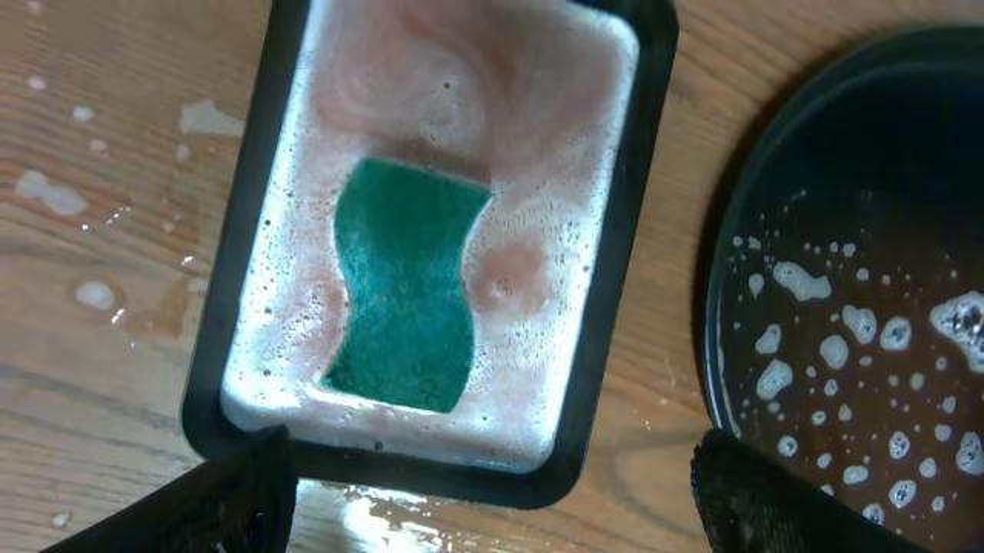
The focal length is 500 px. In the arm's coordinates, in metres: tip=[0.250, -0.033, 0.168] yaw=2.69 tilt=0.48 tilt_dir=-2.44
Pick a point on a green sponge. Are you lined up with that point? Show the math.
Green sponge: at (409, 284)
Spot straight below the gripper: (427, 333)
Gap right in the picture ~ -0.009 m
Gap up in the picture ~ 0.026 m
Picture right, in the arm's axes = (cos(yaw), sin(yaw)) = (cos(2.69), sin(2.69)) = (-0.900, 0.436)
Picture up, in the arm's axes = (-sin(yaw), cos(yaw)) = (-0.436, -0.900)
Move = gap right * picture right + gap up * picture up = -0.009 * (-0.900, 0.436) + 0.026 * (-0.436, -0.900) = (-0.003, -0.027) m
Target = tip + move = (0.250, -0.033) + (-0.003, -0.027) = (0.247, -0.060) m
Distance to move = sqrt((-0.003)**2 + (-0.027)**2) = 0.027 m
Lined up (within 0.02 m)? 0.027 >= 0.02, so no
